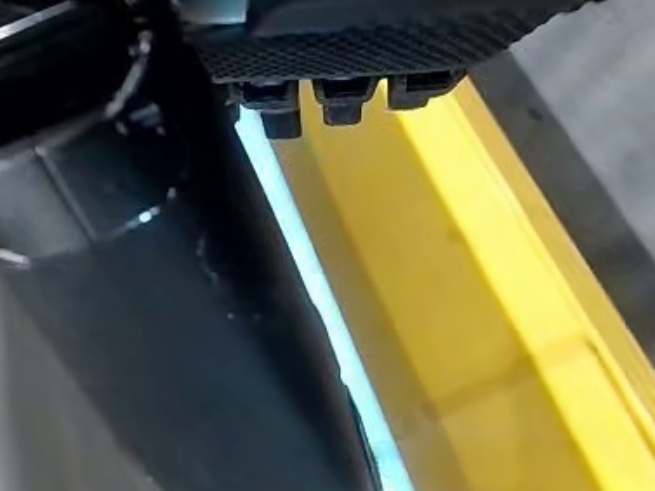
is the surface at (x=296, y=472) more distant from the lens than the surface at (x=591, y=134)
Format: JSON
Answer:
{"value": false}
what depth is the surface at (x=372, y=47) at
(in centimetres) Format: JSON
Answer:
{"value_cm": 7.5}
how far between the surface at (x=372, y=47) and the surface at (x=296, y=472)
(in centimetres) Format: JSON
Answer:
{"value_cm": 6.1}
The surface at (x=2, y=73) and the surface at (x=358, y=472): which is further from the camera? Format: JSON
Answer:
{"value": "surface at (x=358, y=472)"}
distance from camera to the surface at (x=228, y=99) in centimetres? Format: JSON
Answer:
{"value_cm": 9.4}
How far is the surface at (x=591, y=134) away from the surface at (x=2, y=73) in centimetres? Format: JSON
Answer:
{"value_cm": 86.5}
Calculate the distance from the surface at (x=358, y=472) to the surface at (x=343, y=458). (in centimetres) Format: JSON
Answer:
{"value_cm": 0.6}
